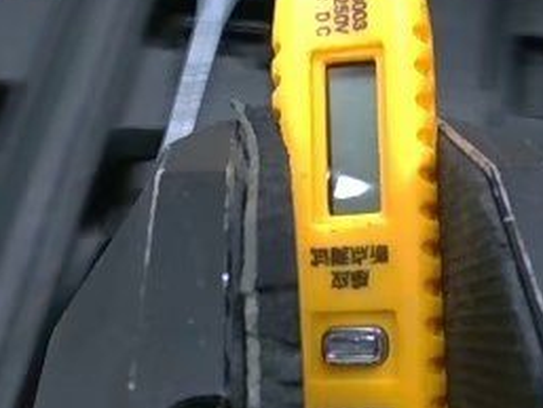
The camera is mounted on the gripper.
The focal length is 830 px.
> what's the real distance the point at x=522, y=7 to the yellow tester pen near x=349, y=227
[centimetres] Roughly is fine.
19cm
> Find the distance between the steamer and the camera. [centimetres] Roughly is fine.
Not found
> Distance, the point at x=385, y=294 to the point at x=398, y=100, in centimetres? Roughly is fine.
2cm
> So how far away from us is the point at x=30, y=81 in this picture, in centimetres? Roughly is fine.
22cm
